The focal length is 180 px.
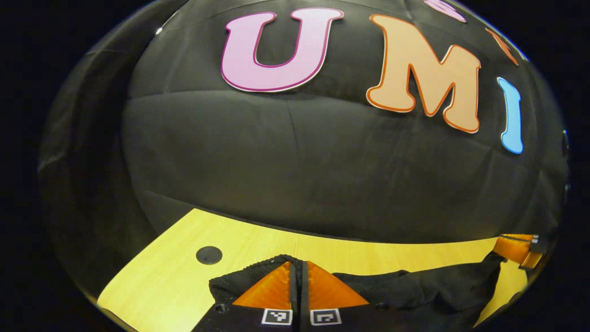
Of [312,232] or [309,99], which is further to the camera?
[312,232]

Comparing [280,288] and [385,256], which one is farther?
[385,256]

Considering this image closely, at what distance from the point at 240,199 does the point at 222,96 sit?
0.888 feet

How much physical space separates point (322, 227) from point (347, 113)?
29.1 centimetres

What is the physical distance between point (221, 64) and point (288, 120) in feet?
0.722

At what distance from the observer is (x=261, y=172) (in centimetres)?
37.2

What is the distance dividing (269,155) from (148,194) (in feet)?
1.661

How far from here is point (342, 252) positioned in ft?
1.096

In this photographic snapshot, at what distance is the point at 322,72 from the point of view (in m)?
0.288

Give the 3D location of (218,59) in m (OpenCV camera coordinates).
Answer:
(-0.174, -0.277, 0.309)

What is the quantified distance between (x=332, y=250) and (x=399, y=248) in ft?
0.629

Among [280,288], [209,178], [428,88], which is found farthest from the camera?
[209,178]

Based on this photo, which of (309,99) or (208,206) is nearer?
(309,99)

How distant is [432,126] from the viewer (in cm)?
27.5

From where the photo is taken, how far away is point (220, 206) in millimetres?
425

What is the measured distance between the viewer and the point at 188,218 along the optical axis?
14.04 inches

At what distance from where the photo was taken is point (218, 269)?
231 millimetres

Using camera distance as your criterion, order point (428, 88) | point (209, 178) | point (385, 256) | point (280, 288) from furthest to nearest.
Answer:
point (209, 178) → point (385, 256) → point (428, 88) → point (280, 288)

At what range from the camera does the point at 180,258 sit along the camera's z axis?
23.1 centimetres

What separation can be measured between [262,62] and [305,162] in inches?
9.94

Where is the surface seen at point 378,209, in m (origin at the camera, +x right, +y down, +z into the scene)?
(0.188, 0.108, 0.358)

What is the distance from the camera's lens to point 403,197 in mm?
339

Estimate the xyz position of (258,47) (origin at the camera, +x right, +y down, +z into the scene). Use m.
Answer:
(-0.078, -0.282, 0.289)
